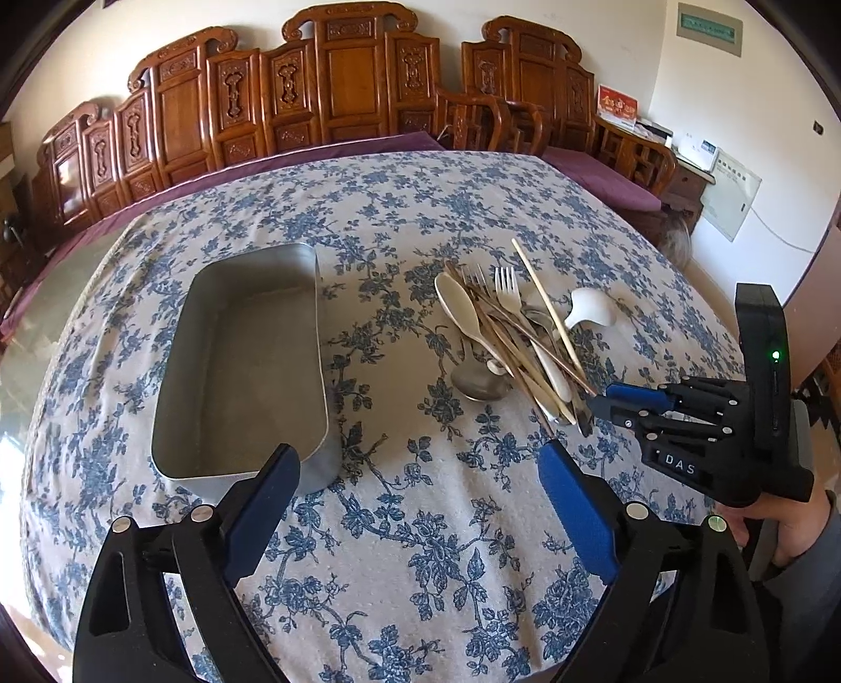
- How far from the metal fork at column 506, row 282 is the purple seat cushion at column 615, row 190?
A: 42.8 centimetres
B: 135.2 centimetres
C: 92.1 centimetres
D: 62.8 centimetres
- C: 92.1 centimetres
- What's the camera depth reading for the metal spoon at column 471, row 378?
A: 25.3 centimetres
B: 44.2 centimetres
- A: 25.3 centimetres
